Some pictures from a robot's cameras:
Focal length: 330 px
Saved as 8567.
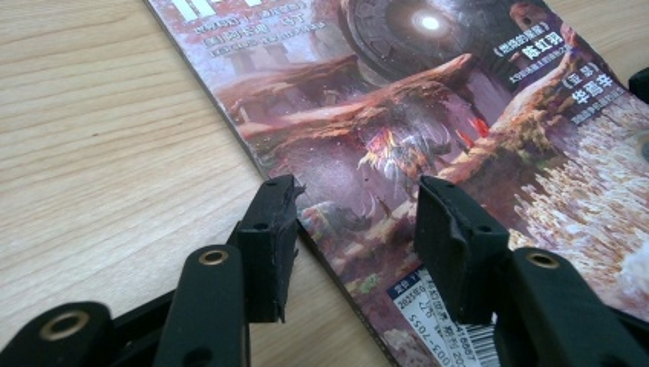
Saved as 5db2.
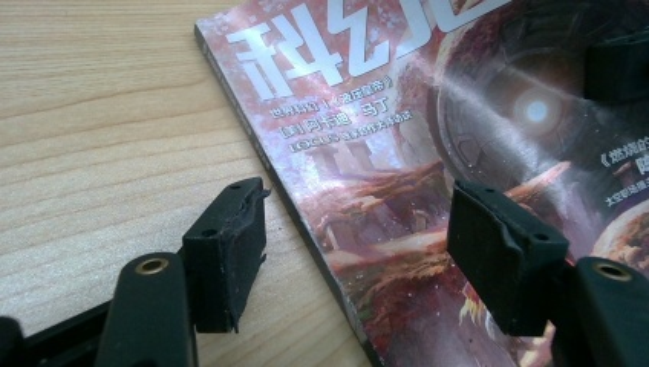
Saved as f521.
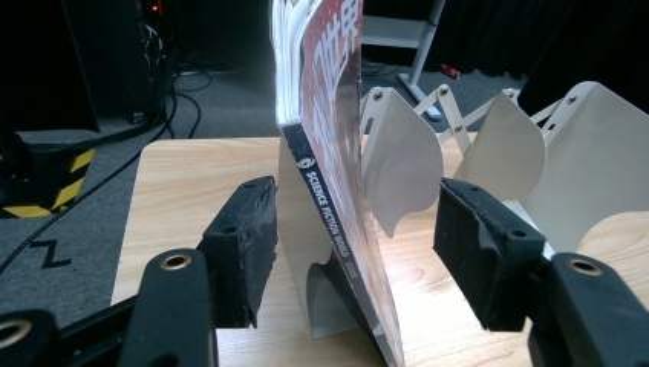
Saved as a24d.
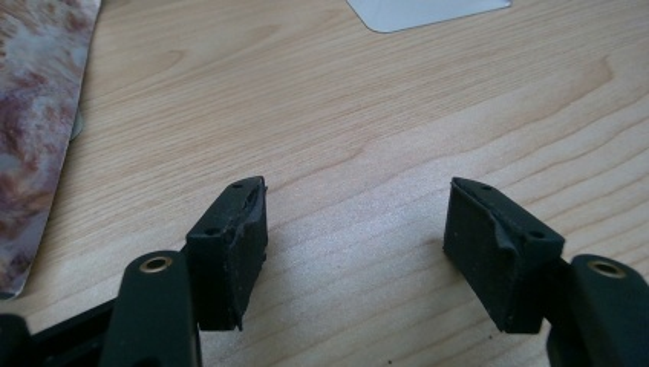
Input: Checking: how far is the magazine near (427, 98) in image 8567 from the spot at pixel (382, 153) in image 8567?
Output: 4.2 cm
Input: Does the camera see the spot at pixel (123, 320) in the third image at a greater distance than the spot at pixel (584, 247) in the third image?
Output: No
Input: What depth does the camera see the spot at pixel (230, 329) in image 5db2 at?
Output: 6.9 cm
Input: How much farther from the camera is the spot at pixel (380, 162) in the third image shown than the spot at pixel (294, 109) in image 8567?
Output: 21.9 cm
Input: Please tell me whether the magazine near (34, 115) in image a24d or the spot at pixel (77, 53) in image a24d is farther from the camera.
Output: The spot at pixel (77, 53) in image a24d
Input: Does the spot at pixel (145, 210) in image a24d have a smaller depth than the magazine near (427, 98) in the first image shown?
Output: Yes
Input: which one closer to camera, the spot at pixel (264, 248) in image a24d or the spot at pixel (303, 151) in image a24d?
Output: The spot at pixel (264, 248) in image a24d
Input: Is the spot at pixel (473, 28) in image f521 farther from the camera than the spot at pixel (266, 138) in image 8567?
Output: Yes
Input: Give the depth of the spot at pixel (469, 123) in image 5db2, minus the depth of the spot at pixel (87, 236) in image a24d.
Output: 3.6 cm
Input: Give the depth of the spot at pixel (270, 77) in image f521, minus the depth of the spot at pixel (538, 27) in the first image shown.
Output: 163.8 cm
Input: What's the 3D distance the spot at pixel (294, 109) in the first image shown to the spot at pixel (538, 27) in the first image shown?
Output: 14.8 cm
